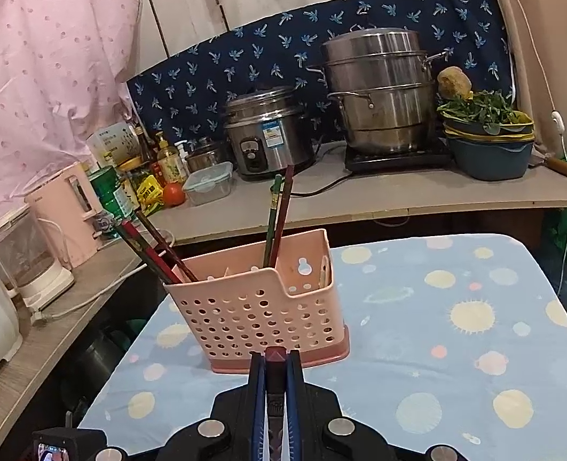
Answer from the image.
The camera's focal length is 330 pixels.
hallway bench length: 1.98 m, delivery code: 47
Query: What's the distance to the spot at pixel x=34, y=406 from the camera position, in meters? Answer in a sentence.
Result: The spot at pixel x=34, y=406 has a depth from the camera of 0.561 m.
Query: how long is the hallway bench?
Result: The hallway bench is 1.98 m long.
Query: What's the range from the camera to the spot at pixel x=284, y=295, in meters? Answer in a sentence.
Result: The spot at pixel x=284, y=295 appears at a camera distance of 0.335 m.
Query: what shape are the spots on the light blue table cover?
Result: roughly round
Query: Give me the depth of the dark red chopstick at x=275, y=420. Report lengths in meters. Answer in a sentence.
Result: The dark red chopstick at x=275, y=420 is at a depth of 0.105 m.
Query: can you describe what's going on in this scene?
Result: A black gripper is holding a dark stick upright in front of a pink basket with holes in it, which has several red and green sticks in it. The basket sits on a light blue spotted cover. Behind it is a counter with a cooker, stacked steel pots, bottles and some leafy greens.
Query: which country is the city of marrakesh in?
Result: morocco
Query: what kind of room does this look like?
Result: It looks like a kitchen, with cookware and food along the counter.
